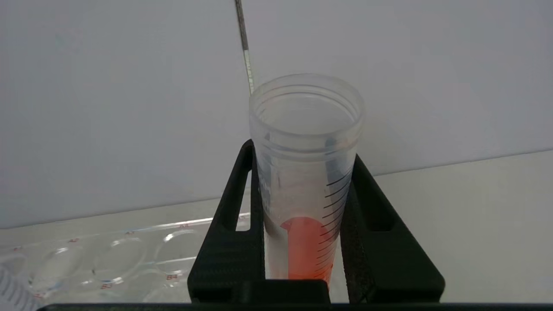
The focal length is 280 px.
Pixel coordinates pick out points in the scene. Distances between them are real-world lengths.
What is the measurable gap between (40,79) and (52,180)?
0.120m

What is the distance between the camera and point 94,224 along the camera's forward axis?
32.0 cm

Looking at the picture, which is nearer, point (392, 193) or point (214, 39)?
point (214, 39)

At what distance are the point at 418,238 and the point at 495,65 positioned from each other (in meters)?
0.178

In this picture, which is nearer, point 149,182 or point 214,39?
point 214,39

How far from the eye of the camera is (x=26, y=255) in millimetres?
299

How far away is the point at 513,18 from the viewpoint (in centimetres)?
23.7

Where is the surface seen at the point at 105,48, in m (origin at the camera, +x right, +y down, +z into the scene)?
(-0.137, -0.086, 0.224)

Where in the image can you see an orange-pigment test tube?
(304, 181)

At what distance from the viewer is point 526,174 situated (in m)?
0.313

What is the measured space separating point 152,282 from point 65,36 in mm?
217

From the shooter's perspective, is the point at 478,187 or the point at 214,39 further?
the point at 478,187

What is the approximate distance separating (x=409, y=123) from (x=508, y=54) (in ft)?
0.336

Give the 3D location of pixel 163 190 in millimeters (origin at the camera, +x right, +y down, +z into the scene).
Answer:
(-124, 42, 315)

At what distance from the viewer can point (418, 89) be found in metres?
0.266

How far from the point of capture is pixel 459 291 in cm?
21.5

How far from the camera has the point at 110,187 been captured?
1.012 ft

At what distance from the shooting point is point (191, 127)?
0.269 metres
